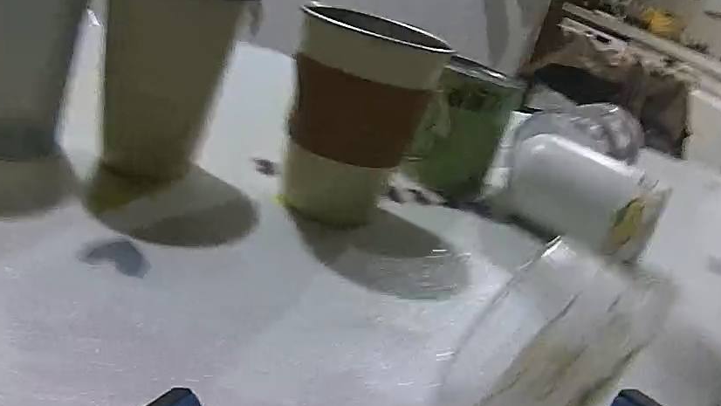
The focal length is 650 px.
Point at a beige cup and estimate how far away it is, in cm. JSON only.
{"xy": [367, 73], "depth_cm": 30.1}
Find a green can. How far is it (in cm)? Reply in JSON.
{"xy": [463, 125], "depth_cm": 42.3}
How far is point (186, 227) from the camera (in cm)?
29.5
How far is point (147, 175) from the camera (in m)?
0.33
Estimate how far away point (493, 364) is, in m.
0.18
